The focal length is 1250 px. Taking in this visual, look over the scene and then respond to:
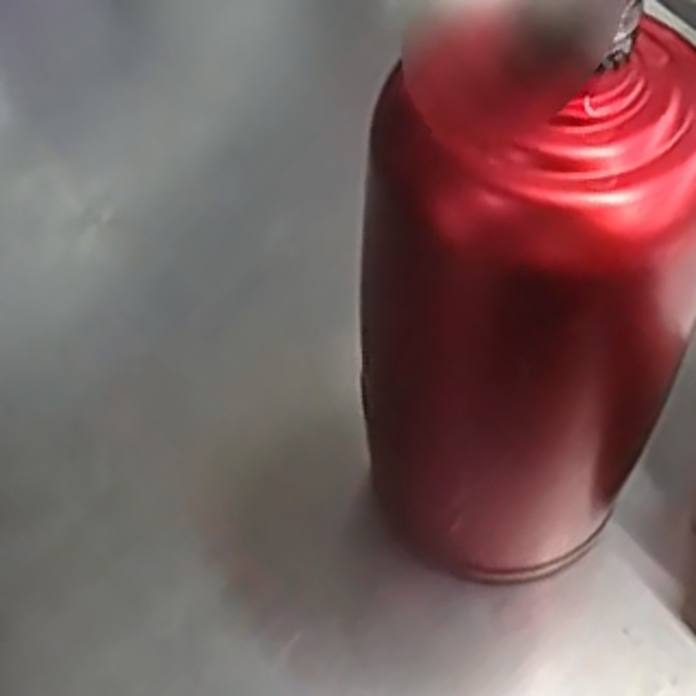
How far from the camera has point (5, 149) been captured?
1.880 ft

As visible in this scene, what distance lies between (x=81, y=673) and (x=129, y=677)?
0.01 metres

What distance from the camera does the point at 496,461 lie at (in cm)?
33.4

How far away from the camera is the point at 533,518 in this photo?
13.85 inches

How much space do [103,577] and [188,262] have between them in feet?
0.98

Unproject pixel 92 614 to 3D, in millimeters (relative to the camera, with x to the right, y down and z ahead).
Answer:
(-76, 79, 372)

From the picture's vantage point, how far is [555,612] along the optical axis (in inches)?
14.70

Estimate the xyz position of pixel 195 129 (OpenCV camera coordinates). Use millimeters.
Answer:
(-75, -107, 615)

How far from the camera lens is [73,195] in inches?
23.99

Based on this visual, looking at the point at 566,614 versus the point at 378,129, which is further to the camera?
the point at 566,614

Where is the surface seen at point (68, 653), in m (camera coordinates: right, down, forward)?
(-0.082, 0.089, 0.364)

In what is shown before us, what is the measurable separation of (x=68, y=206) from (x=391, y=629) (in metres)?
0.32

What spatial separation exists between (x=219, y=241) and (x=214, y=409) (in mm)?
92

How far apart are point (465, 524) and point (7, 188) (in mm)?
328

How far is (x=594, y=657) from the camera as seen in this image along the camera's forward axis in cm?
36.5

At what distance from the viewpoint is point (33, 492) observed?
65.7 centimetres

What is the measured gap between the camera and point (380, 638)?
368 mm

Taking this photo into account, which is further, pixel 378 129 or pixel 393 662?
pixel 393 662

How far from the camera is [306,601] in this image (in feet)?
1.23

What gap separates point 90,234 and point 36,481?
13.7 centimetres
